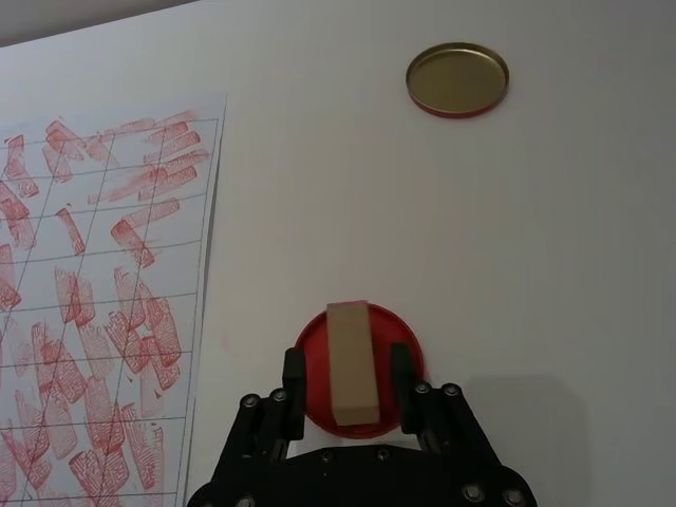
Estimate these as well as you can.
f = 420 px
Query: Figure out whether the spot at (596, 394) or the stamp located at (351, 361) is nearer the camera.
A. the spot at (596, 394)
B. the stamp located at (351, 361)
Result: B
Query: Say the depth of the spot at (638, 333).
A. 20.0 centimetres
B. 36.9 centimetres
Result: A
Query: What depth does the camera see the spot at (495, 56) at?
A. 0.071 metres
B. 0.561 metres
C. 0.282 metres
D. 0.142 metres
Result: C
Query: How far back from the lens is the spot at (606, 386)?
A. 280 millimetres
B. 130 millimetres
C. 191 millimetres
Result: C
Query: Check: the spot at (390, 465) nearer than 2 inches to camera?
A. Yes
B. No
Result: B
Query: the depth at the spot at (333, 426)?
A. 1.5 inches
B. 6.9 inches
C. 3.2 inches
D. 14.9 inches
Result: B
